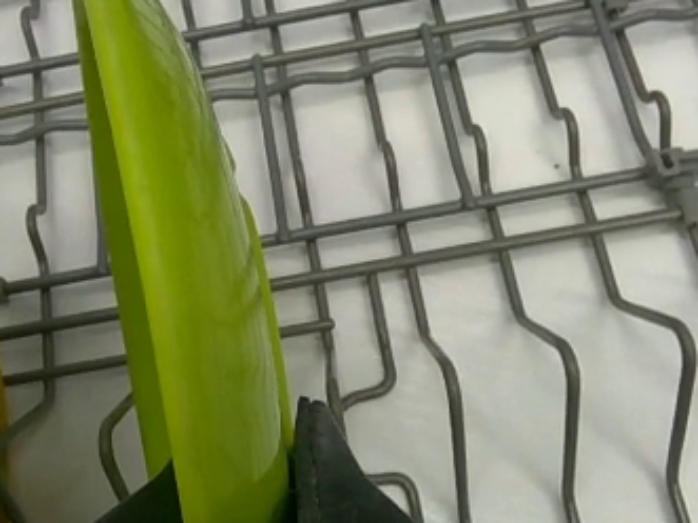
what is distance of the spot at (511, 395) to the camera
Around 24.2 cm.
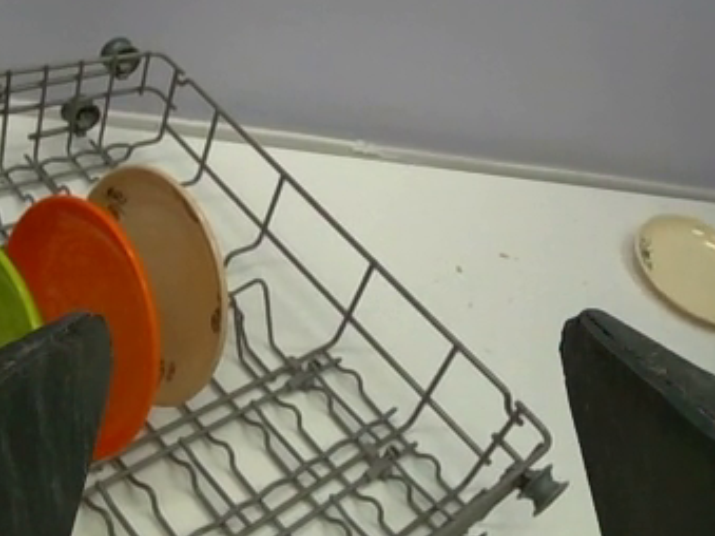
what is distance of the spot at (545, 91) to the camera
Around 85.0 cm.
